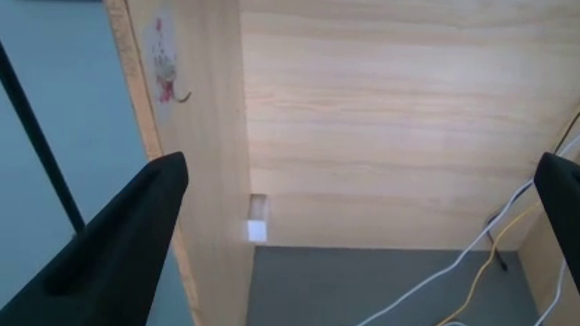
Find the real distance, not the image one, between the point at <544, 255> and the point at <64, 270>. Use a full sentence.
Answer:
The real-world distance between the point at <544, 255> and the point at <64, 270> is approximately 120.5 centimeters.
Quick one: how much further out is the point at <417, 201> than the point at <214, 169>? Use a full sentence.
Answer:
The camera's distance to the point at <417, 201> is greater than its distance to the point at <214, 169> by 47.3 centimeters.
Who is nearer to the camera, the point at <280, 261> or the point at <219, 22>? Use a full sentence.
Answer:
Weighing the point at <280, 261> against the point at <219, 22> for camera distance, the nearer is the point at <219, 22>.
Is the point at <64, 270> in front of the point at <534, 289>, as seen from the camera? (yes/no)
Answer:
yes
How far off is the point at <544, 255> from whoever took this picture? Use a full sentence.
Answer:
The point at <544, 255> lies at roughly 107.8 centimeters from the camera.
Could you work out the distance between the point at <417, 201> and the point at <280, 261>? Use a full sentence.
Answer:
A string stretched from the point at <417, 201> to the point at <280, 261> would measure 36.7 centimeters.
